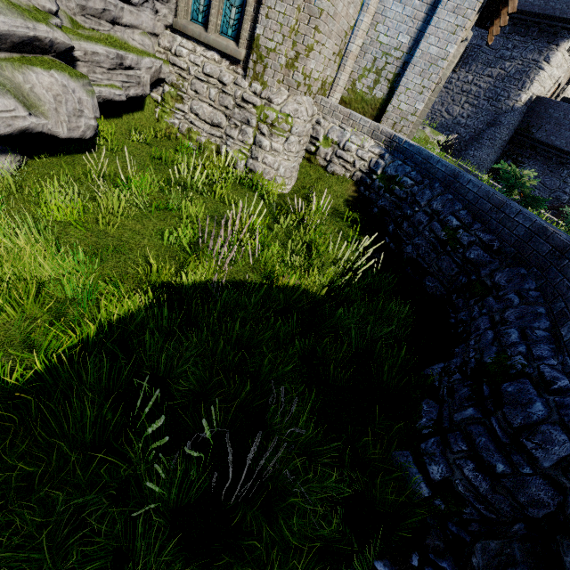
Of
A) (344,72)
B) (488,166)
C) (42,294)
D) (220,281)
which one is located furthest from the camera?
(488,166)

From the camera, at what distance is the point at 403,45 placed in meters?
8.72

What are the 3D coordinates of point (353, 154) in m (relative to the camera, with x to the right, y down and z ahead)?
(2.03, -3.88, 8.48)

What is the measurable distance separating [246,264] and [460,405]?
397 centimetres

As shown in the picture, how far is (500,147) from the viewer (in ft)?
78.6

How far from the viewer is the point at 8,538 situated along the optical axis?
2.08 metres

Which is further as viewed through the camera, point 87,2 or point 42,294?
point 87,2

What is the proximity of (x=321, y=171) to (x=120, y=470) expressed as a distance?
880 cm

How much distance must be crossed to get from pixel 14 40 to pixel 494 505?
8.97 meters

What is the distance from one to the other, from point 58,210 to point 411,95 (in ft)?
33.1

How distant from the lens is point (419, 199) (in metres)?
6.99

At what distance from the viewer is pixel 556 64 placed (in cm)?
2102

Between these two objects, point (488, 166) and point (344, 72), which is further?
point (488, 166)

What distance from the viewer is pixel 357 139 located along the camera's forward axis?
852 cm

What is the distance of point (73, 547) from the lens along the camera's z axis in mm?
2137

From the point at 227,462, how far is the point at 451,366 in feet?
10.3

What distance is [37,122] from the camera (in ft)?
15.5

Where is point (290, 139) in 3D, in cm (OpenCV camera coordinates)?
(16, -413, 808)

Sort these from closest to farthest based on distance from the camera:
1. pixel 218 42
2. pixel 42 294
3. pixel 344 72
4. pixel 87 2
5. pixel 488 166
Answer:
pixel 42 294 → pixel 87 2 → pixel 218 42 → pixel 344 72 → pixel 488 166

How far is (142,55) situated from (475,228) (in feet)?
29.2

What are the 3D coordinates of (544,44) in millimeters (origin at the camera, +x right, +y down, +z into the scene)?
(18888, -17527, 20734)

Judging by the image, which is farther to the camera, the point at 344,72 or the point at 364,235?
the point at 344,72

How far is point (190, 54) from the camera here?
8.05 m
